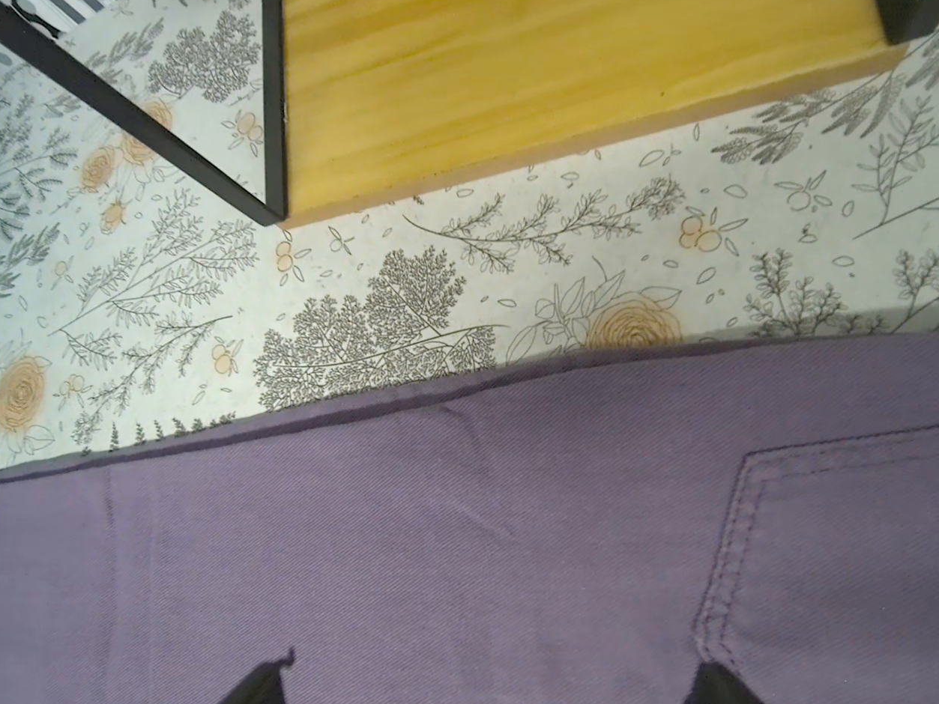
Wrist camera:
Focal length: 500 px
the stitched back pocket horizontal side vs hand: Right
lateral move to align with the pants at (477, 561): 0.006 meters to the left
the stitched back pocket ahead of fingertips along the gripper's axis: 0.074 meters
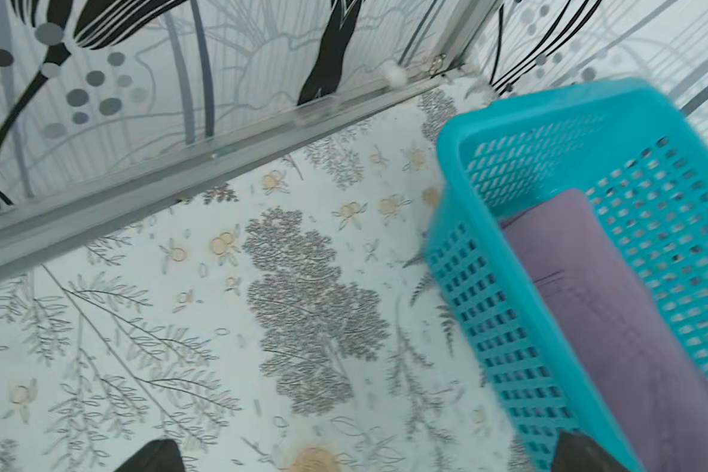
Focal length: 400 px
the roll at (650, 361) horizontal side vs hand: Right
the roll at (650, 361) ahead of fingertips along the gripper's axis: 0.105 meters
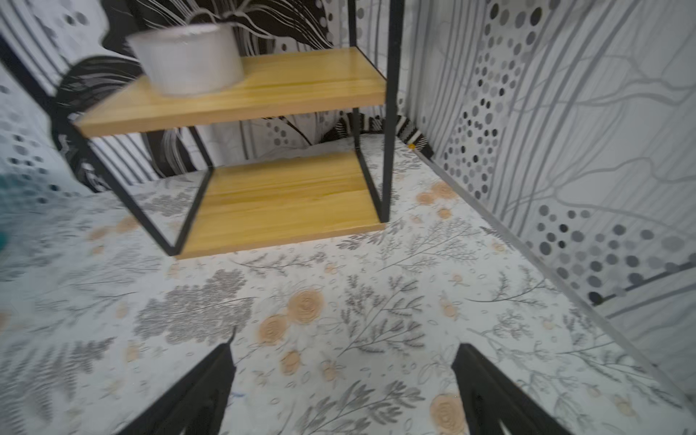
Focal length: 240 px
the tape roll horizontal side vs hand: Left
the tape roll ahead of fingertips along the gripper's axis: 0.200 meters
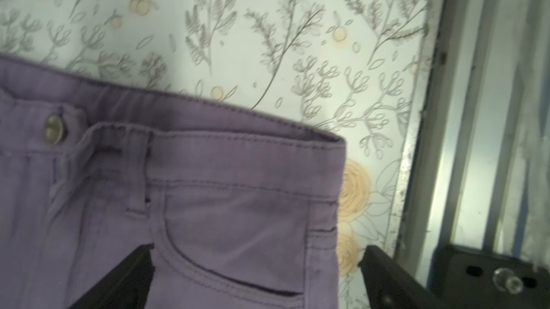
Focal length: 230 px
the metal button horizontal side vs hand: Left
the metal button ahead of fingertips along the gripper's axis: 0.065 meters
